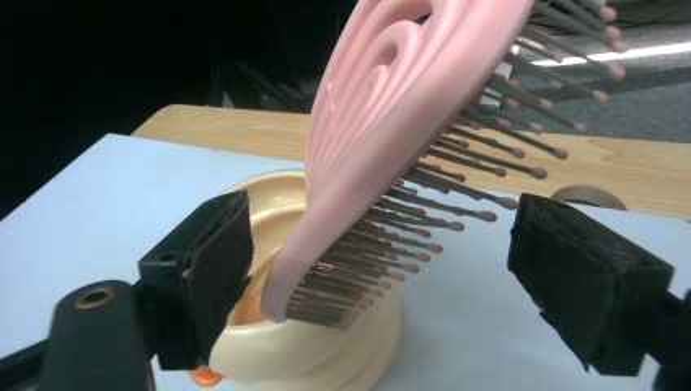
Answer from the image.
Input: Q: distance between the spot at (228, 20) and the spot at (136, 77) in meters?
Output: 0.366
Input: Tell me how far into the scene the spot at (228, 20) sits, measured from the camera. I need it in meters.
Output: 1.229
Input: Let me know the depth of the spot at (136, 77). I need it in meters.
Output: 1.135
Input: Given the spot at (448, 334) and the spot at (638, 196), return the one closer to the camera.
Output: spot at (448, 334)
